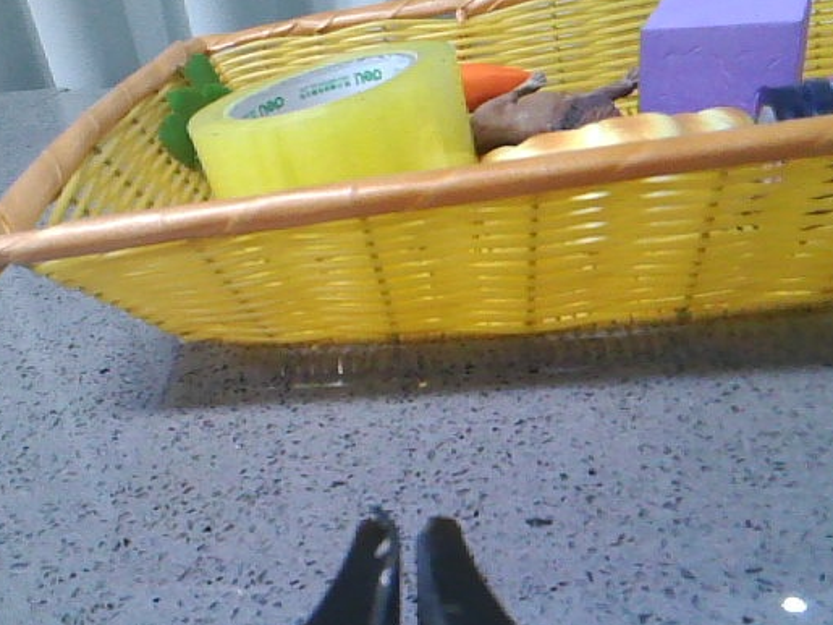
(1) Would shifting the gripper to the right, as the camera sees it, shrink its sideways misalignment with the purple block at (723, 44)? Answer in JSON.
Solution: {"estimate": "yes"}
(2) When the purple block at (723, 44) is spotted before the tape during a straight side-to-side glance across the photo, toward which side, left or right, is the glance moving? Answer in JSON.
Solution: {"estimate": "left"}
